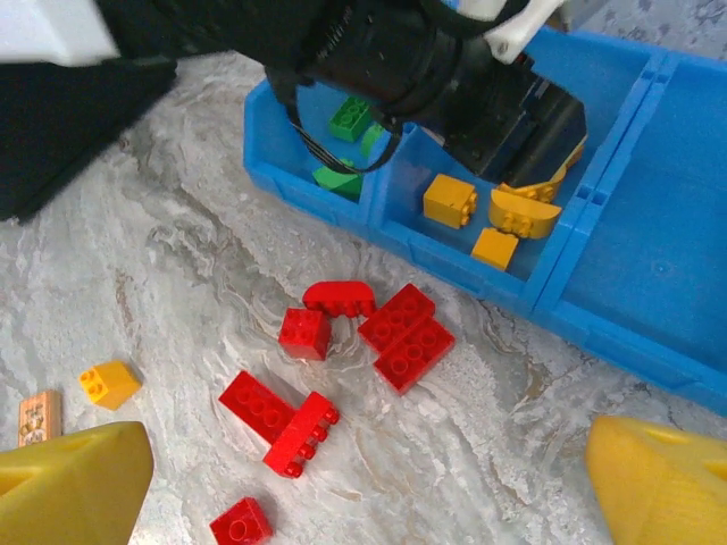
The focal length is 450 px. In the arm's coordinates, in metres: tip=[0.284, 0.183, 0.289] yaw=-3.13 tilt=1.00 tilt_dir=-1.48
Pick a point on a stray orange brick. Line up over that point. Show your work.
Stray orange brick: at (108, 384)
Where the gripper would land: (417, 514)
Offset right in the image: about -0.257 m
Offset up in the image: about 0.101 m
Image right, in the arm's axes = (cos(yaw), sin(yaw)) = (cos(-3.13), sin(-3.13)) = (-1.000, -0.012)
Image up, in the arm's axes = (-sin(yaw), cos(yaw)) = (0.012, -1.000)
Move = offset right * image right + offset up * image up = -0.257 * (-1.000, -0.012) + 0.101 * (0.012, -1.000) = (0.258, -0.098) m
Target = tip + move = (0.284, 0.183) + (0.258, -0.098) = (0.542, 0.085) m
Distance to move = sqrt(0.258^2 + (-0.098)^2) = 0.276 m
Already lined up (within 0.02 m)? 0.276 >= 0.02, so no
